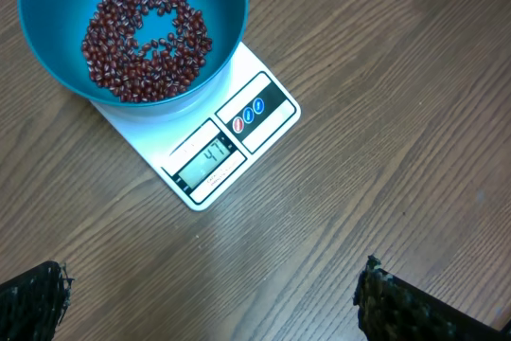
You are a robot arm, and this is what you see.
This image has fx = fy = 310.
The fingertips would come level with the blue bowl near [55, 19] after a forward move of 8.2in.
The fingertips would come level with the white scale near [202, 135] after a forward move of 8.4in.
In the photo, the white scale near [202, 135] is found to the left of the gripper.
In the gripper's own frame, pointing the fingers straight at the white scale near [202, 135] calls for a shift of 0.5in left and 1.1in down.
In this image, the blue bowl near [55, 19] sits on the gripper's left.
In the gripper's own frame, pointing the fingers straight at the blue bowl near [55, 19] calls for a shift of 5.2in left and 2.9in up.
